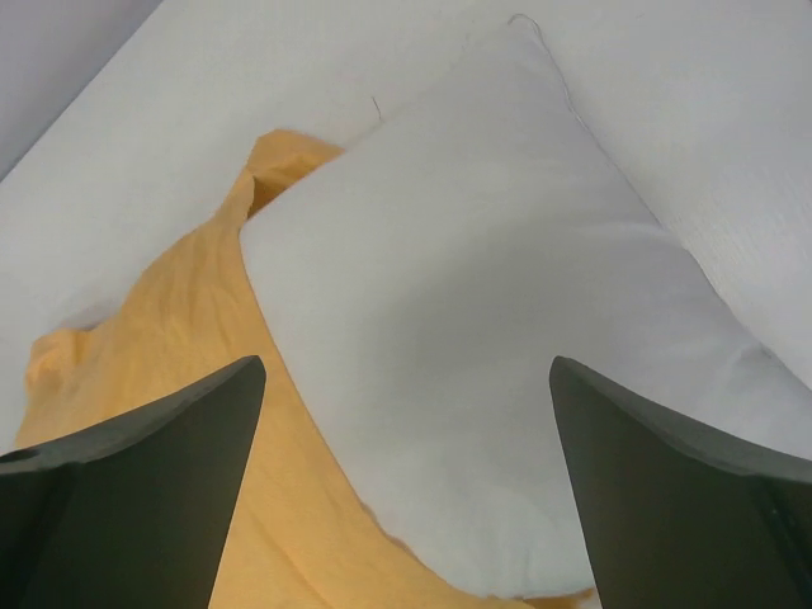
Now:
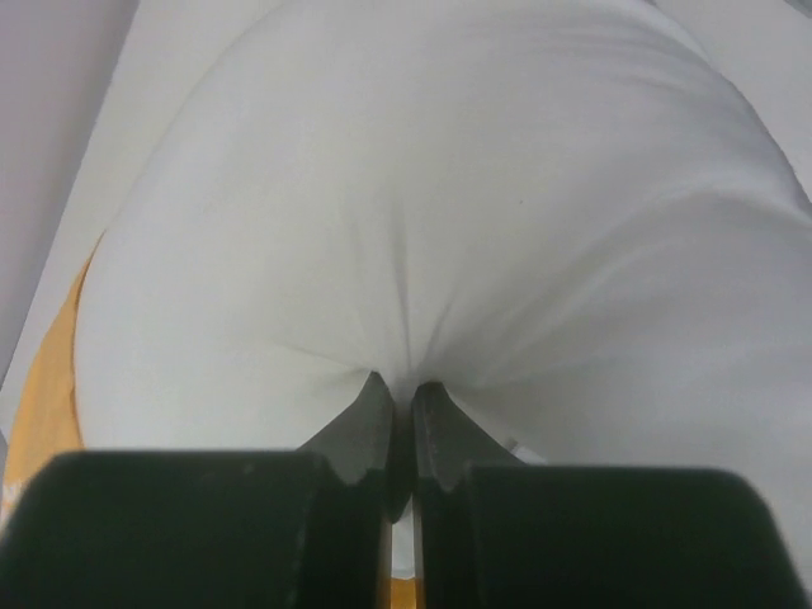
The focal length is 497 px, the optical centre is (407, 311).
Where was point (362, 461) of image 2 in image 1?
on the gripper
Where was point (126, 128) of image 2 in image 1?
[192, 29]
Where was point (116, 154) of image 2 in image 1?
[170, 52]
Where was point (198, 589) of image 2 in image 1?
on the gripper
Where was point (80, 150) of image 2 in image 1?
[121, 29]
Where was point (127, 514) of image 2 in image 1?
on the gripper
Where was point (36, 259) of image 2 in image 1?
[22, 127]
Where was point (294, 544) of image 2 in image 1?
on the gripper
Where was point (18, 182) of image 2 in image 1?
[37, 39]
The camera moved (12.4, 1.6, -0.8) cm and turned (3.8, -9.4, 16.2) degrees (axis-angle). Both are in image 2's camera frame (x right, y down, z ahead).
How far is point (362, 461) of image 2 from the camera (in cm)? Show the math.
Match in image 1: it moves with the camera, so can't triangulate
Estimated depth: about 7.5 cm
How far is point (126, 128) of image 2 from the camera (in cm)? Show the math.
Match in image 1: (192, 29)
Lens distortion: small
With the camera's turn undone = (192, 29) rotated by (-3.8, 9.4, -16.2) degrees = (229, 140)
Shift in x = 229 - 126 = 103 px
Pixels from centre = 229 - 407 = -178 px
Depth = (focal length * move right - pixels from centre * move ahead) / shift = (497 * 12.4 - (-178) * (-0.8)) / 103 = (6162.8 - 142.4) / 103 = 6020.4 / 103 = 58.5 cm
